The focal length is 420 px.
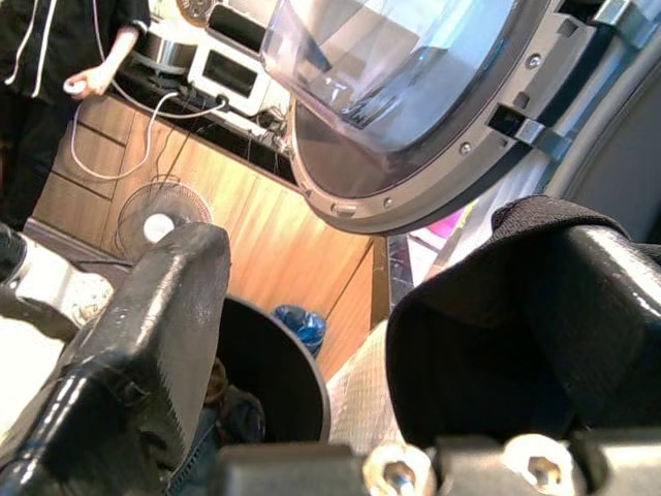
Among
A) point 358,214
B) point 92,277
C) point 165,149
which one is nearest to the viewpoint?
point 92,277

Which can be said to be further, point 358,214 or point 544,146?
point 358,214

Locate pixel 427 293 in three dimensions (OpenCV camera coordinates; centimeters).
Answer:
(2.2, 1.2, 9.7)

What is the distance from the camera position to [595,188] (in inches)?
10.65

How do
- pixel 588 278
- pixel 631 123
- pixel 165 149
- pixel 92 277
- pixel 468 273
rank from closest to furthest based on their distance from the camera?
pixel 588 278 → pixel 468 273 → pixel 631 123 → pixel 92 277 → pixel 165 149

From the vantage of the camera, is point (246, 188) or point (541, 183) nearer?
point (541, 183)

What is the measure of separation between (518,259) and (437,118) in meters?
0.30

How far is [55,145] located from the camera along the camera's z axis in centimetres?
128.5

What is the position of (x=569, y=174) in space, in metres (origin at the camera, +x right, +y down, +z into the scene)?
(0.157, -0.047, 0.276)

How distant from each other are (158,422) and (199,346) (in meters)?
0.02

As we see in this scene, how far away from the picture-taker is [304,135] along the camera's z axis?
0.56 meters

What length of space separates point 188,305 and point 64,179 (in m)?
1.74

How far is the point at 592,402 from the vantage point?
0.07 metres

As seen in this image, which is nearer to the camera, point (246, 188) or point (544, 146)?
point (544, 146)

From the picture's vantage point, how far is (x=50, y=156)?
4.255ft

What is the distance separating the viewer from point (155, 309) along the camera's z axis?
6.2 cm

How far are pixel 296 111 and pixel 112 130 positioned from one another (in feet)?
3.68

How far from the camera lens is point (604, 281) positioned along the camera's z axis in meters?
0.07

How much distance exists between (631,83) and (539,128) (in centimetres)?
5.4

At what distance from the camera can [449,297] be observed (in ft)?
0.31

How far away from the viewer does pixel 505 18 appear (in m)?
0.30

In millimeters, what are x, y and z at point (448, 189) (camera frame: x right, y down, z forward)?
(95, -45, 343)
